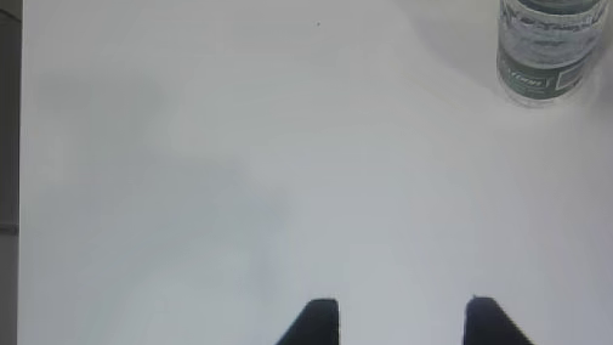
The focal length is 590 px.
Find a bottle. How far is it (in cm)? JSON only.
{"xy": [554, 4], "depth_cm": 30.1}
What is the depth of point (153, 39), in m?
0.50
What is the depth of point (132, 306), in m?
0.46
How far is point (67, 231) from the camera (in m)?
0.48
